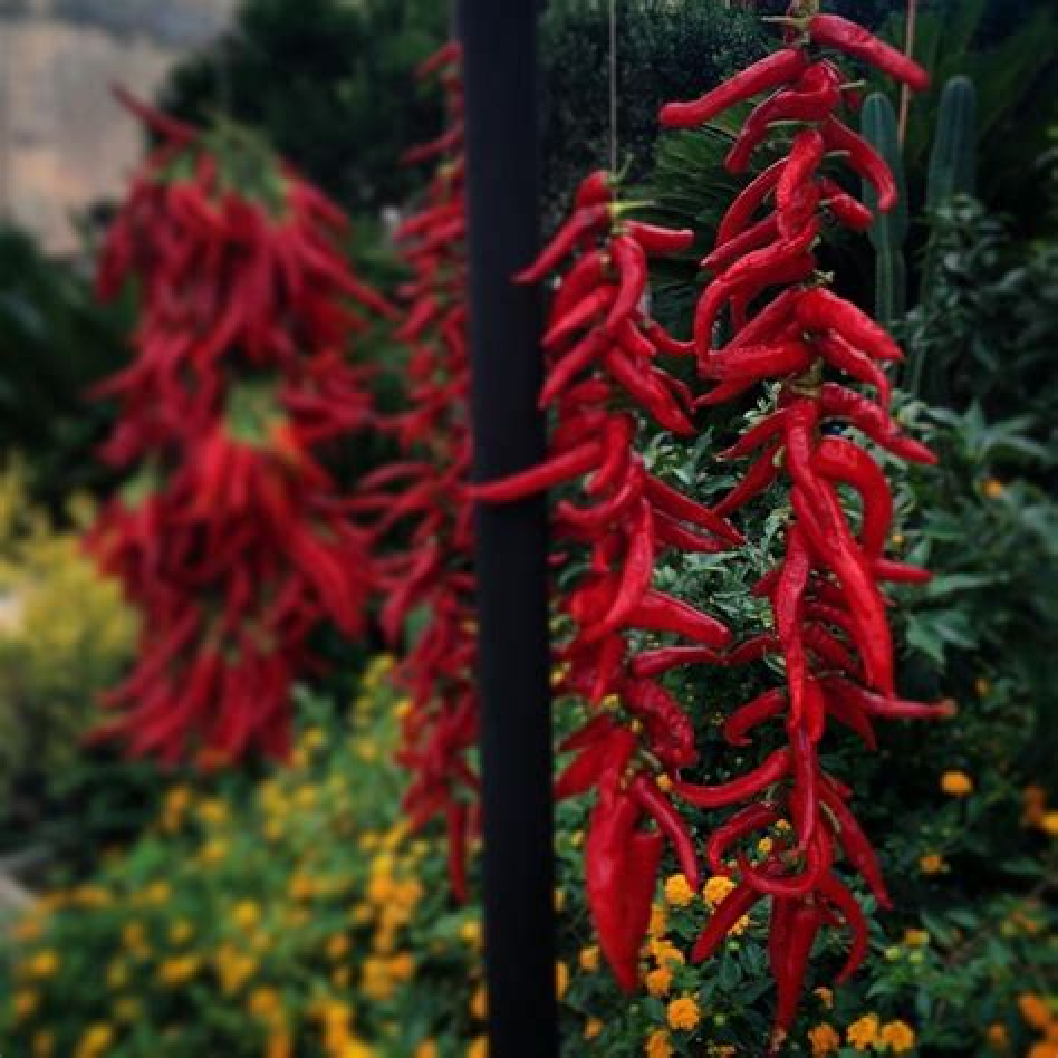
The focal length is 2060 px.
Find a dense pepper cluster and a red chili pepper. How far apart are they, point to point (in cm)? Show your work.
Dense pepper cluster: at (813, 467), depth ~ 125.8 cm
Red chili pepper: at (737, 90), depth ~ 126.1 cm
Offset in the image plane ~ 23.6 cm
Depth offset = 126.1 - 125.8 = 0.3 cm
Distance = sqrt(offset in the image plane**2 + depth offset**2) = sqrt(23.6**2 + 0.3**2) = 23.6 cm
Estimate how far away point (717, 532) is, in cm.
138.2
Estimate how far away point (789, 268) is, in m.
1.26
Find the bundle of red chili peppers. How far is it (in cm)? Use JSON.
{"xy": [438, 492], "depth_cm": 197.1}
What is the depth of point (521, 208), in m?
1.58
